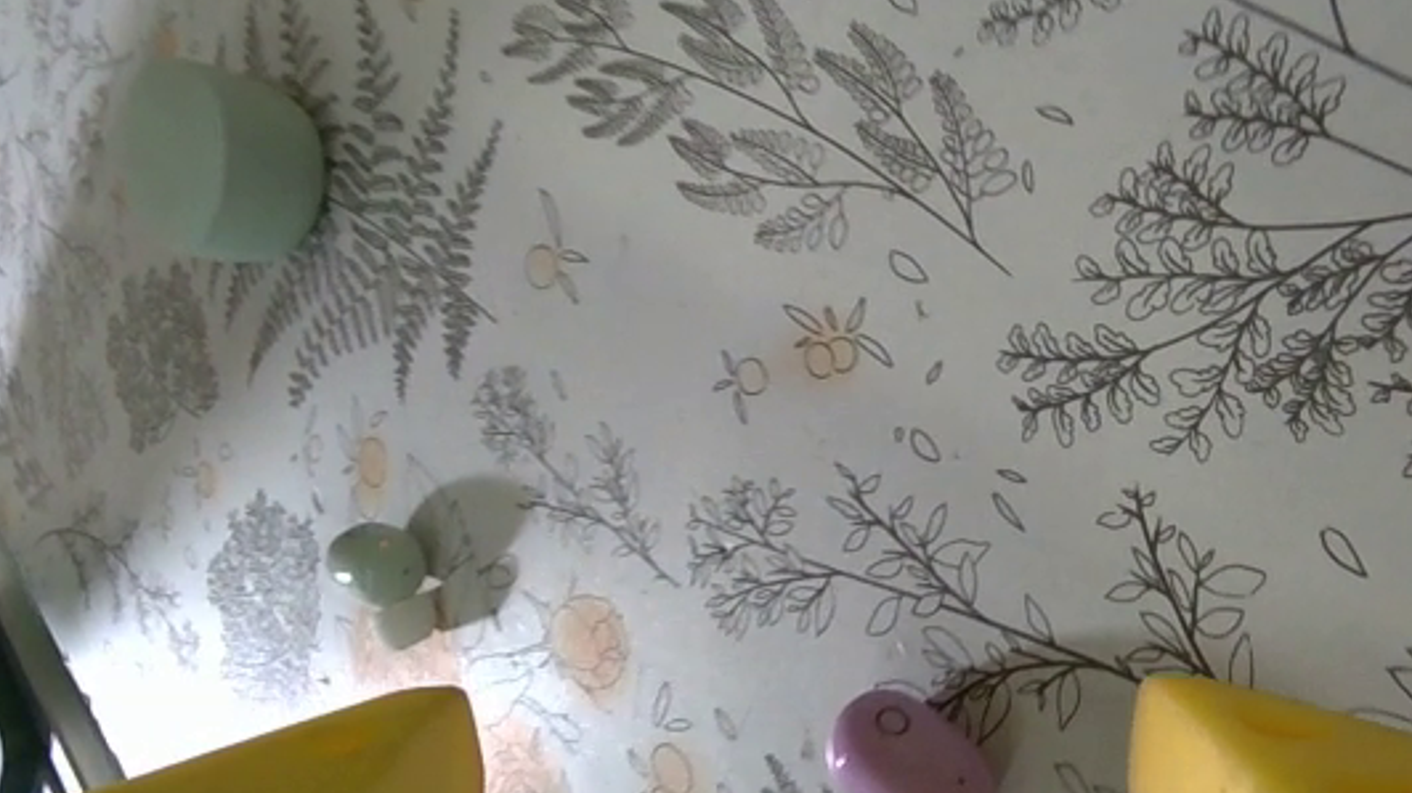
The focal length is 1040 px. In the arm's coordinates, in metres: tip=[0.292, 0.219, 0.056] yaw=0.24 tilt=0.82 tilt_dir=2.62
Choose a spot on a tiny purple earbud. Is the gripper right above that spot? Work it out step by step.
Tiny purple earbud: at (901, 762)
Going straight down, the gripper lands at: (1017, 648)
Offset right in the picture ≈ -0.010 m
Offset up in the picture ≈ -0.012 m
Picture right, in the arm's axes = (cos(yaw), sin(yaw)) = (cos(0.24), sin(0.24)) = (0.971, 0.238)
Picture up, in the arm's axes = (-sin(yaw), cos(yaw)) = (-0.238, 0.971)
Move = offset right · picture right + offset up · picture up = -0.010 · (0.971, 0.238) + (-0.012) · (-0.238, 0.971) = (-0.007, -0.014) m
Goal = tip + move = (0.292, 0.219) + (-0.007, -0.014) = (0.285, 0.205) m
Distance to move = √((-0.007)² + (-0.014)²) = 0.016 m
Lined up (within 0.02 m)? 0.016 < 0.02, so yes
